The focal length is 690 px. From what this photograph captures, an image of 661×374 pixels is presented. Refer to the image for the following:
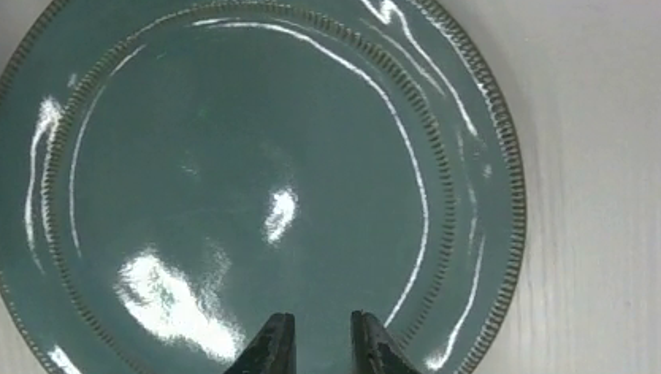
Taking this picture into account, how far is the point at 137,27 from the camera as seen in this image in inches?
10.88

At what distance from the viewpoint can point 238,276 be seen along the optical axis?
284 mm

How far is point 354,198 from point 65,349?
0.473 ft

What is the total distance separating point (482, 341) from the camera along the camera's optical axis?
0.274 meters

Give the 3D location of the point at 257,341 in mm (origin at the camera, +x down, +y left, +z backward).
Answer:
(28, 13, -122)

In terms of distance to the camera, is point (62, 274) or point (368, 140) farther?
point (62, 274)

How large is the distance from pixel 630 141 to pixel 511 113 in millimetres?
47

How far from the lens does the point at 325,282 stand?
0.280 m

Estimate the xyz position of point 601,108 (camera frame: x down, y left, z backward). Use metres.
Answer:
(-0.030, -0.105, -0.270)

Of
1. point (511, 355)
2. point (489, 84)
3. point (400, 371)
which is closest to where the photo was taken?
point (400, 371)

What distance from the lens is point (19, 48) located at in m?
0.283

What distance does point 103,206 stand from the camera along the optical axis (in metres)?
0.289

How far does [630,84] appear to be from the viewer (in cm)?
26.8

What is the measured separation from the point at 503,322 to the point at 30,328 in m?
0.203

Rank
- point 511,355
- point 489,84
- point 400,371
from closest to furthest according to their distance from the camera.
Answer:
point 400,371 → point 489,84 → point 511,355

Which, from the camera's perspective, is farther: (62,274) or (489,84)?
(62,274)

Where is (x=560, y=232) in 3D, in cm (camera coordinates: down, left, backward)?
(1.9, -9.3, -27.7)

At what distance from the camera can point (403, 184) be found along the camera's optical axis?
0.894ft

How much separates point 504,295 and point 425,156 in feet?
0.210

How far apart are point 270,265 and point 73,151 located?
0.313ft

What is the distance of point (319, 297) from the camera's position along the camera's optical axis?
280 millimetres

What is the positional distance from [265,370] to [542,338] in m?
0.207
